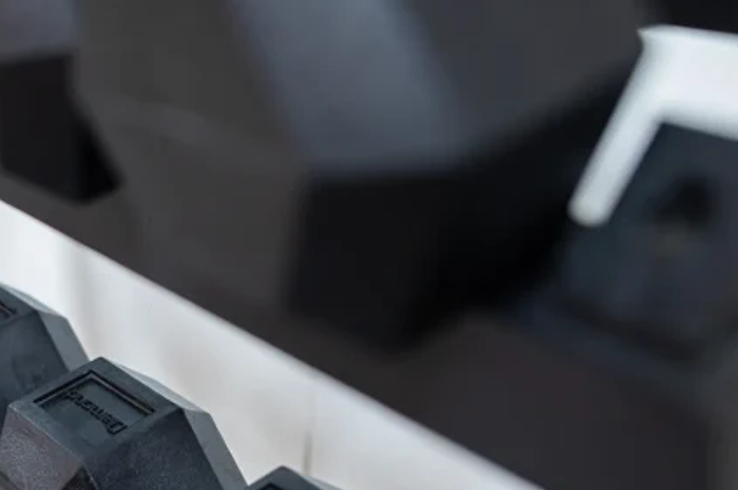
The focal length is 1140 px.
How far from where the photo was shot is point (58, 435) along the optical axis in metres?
0.74

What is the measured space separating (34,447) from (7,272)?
890 mm

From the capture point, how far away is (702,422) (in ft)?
0.82

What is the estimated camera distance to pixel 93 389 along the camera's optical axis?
814 millimetres

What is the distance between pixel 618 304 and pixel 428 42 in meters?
0.08

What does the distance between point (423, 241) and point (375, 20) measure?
0.16ft

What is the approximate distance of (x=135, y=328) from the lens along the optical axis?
1.35 metres

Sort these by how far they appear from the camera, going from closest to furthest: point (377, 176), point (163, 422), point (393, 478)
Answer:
point (377, 176) < point (163, 422) < point (393, 478)

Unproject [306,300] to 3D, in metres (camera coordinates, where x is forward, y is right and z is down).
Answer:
(0.28, -0.02, 0.01)

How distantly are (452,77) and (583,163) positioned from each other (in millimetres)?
61

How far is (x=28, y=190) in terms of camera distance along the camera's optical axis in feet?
1.38

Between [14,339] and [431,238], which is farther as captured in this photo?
[14,339]

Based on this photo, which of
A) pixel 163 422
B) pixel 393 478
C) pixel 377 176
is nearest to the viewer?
pixel 377 176

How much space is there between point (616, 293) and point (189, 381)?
3.41ft

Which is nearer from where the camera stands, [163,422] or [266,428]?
[163,422]

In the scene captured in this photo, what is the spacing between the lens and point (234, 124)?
0.85 feet

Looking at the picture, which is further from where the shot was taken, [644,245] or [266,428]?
[266,428]

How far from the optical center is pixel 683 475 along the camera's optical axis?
0.85ft

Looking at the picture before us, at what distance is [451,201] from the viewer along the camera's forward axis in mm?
254

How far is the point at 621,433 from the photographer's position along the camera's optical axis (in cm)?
27

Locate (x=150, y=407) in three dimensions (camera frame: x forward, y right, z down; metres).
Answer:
(0.79, -0.15, 0.12)

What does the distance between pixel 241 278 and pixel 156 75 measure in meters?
0.05

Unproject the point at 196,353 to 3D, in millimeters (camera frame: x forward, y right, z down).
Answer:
(1243, -190, 119)
